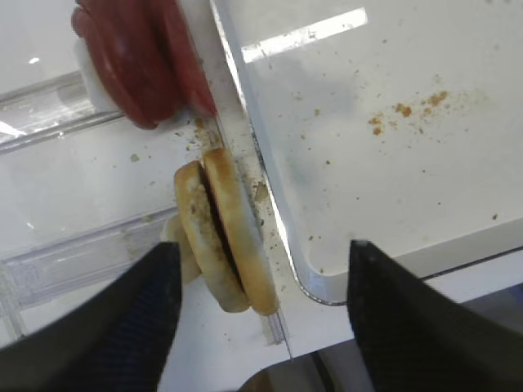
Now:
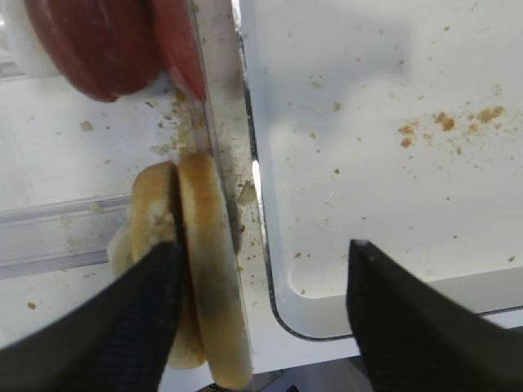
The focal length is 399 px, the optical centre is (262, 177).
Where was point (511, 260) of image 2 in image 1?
[494, 217]
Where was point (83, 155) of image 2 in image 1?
[134, 180]
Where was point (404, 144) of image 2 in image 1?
[375, 132]
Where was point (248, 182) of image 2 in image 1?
[260, 182]
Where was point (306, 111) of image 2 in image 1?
[294, 119]
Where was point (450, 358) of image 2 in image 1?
on the gripper
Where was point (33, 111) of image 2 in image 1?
[96, 152]
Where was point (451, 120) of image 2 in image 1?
[408, 108]
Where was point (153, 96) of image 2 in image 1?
[180, 128]
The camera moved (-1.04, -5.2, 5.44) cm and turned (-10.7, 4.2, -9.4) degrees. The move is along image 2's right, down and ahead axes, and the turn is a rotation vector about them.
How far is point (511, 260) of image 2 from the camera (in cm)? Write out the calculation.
Same point in image 1: (494, 217)
Lens distortion: small
Without the rotation = (494, 217) rotated by (10.7, -4.2, 9.4) degrees = (451, 176)
Parallax in y = 176 - 260 = -84 px
Pixels from centre = 176 - 177 = -1 px
Depth = (focal length * move down - pixels from centre * move ahead) / parallax = (399 * (-5.2) - (-1) * 5.44) / (-84) = (-2074.8 - (-5.44)) / (-84) = -2069.36 / (-84) = 24.6 cm
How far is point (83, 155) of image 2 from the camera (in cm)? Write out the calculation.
Same point in image 1: (134, 180)
Lens distortion: small
Without the rotation = (134, 180) rotated by (10.7, -4.2, 9.4) degrees = (105, 79)
Parallax in y = 79 - 155 = -76 px
Pixels from centre = 79 - 177 = -98 px
Depth = (focal length * move down - pixels from centre * move ahead) / parallax = (399 * (-5.2) - (-98) * 5.44) / (-76) = (-2074.8 - (-533.12)) / (-76) = -1541.68 / (-76) = 20.3 cm
